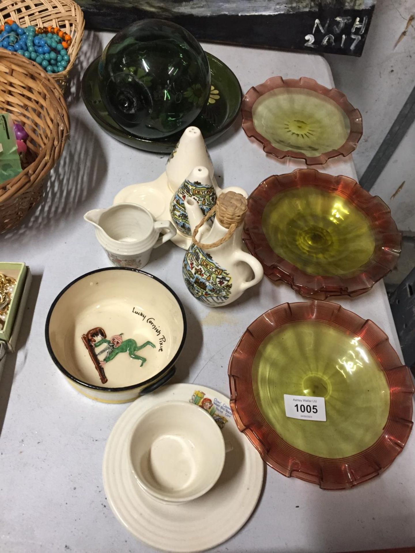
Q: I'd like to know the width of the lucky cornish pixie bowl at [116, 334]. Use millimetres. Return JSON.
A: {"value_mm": 135}
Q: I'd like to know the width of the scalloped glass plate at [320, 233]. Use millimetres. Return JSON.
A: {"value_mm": 181}
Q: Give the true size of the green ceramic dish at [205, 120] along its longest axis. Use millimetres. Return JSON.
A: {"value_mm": 190}
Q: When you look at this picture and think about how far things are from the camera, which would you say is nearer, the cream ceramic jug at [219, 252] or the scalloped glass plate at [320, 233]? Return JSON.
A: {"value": "cream ceramic jug"}
